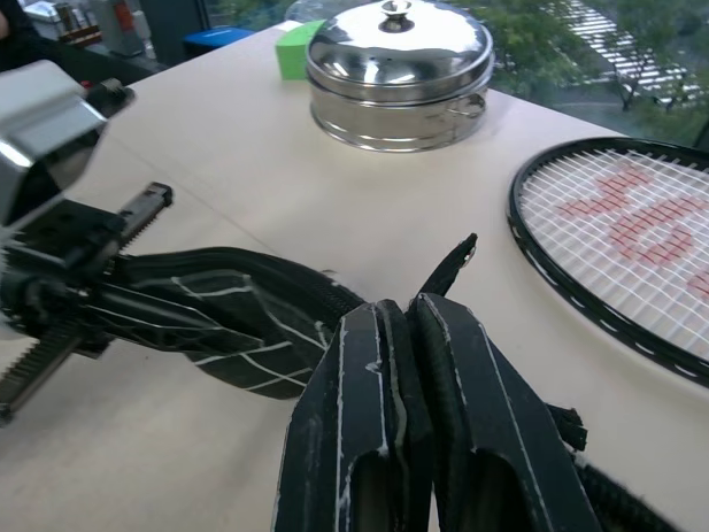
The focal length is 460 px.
The distance from the camera to point <522, 229> is 37.6 centimeters.
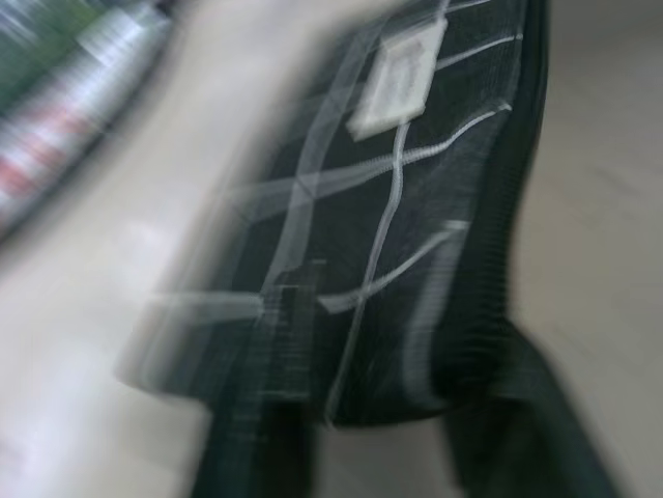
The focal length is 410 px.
The distance from the camera to point <260, 387> is 6.0 centimeters.
